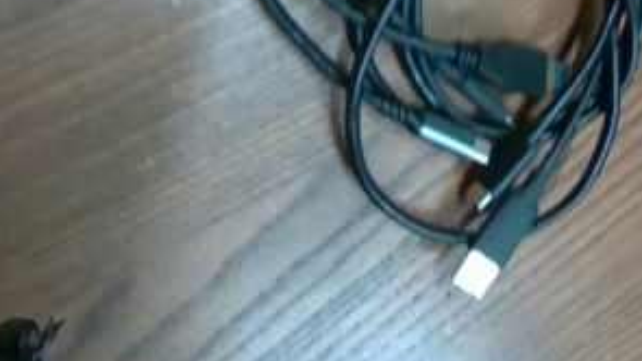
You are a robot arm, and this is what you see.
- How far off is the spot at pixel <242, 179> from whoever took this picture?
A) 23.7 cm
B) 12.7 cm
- A
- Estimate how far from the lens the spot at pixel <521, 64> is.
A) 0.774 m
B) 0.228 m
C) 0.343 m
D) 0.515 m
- B
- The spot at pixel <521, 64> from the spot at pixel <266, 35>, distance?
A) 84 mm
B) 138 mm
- A
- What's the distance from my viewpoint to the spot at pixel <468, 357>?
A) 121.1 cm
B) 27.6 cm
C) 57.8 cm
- B
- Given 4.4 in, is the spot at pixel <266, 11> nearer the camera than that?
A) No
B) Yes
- A
